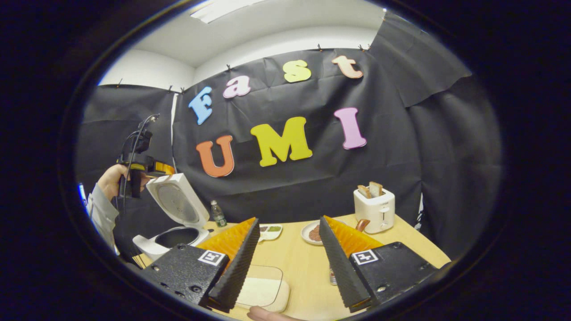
The distance between the lens and the spot at pixel column 208, row 191 is 88.4 cm.
The distance between the lens and the spot at pixel column 374, row 177 is 80.1 cm.
In the depth comparison of the spot at pixel column 371, row 233 and the spot at pixel column 382, row 77, the closer one is the spot at pixel column 371, row 233.
Depth comparison of the spot at pixel column 260, row 263 and the spot at pixel column 269, row 70: the farther is the spot at pixel column 269, row 70.
